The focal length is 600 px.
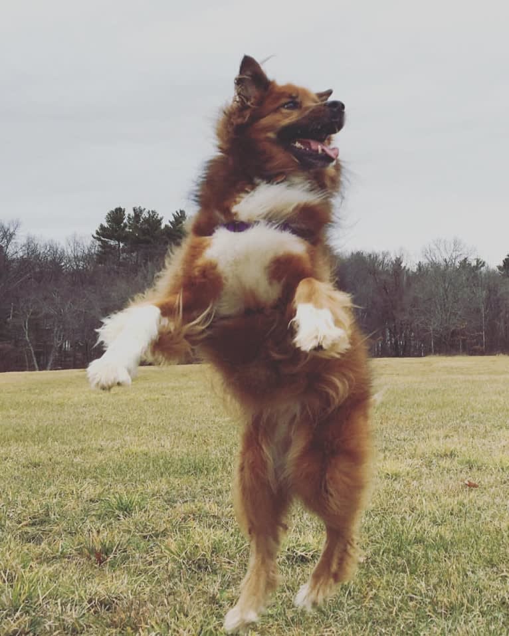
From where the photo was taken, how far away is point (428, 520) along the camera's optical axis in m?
4.33

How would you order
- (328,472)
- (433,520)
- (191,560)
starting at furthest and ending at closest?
(433,520)
(191,560)
(328,472)

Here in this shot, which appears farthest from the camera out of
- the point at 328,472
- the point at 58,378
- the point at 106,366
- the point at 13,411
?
the point at 58,378

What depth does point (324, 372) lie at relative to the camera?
2.99m

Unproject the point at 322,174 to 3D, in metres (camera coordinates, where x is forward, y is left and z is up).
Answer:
(3.24, -0.37, 0.78)

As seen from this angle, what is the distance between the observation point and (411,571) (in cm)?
353

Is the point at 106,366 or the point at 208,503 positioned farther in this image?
the point at 208,503

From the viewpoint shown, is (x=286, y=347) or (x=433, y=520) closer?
(x=286, y=347)

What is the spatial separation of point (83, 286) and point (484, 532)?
36799 millimetres

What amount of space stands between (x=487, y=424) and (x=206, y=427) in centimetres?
414

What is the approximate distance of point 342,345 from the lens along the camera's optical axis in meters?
2.57

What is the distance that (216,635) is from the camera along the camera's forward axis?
9.40ft

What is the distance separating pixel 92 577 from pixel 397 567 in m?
1.80

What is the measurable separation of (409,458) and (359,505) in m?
3.61

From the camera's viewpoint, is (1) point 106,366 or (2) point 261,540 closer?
(1) point 106,366

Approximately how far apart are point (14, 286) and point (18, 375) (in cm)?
1847

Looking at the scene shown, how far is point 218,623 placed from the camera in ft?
9.82

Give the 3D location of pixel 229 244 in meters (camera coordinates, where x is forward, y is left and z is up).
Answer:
(2.92, 0.12, 0.36)

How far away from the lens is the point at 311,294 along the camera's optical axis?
2.69 meters

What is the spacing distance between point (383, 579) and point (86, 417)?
25.4ft

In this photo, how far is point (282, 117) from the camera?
3154mm

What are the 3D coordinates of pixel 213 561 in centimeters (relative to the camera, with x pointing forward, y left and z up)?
(368, 25, -150)

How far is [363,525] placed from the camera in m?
4.25
